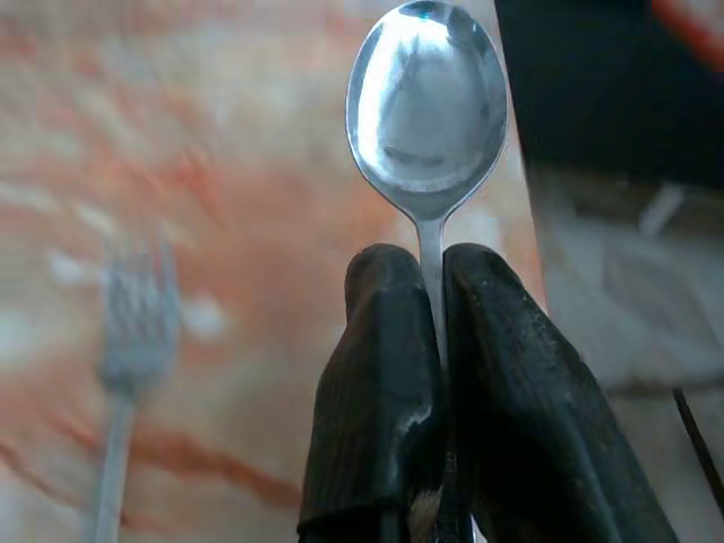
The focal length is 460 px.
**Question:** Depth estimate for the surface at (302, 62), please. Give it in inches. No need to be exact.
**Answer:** 12 inches

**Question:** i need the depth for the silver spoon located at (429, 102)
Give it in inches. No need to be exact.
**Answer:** 5 inches

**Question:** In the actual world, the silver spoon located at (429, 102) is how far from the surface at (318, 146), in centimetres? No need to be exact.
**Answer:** 14 centimetres

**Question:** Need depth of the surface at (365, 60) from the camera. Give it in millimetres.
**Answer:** 118 millimetres

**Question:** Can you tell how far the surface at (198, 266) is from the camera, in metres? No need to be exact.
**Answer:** 0.18 metres

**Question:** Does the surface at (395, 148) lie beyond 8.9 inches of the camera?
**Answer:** no

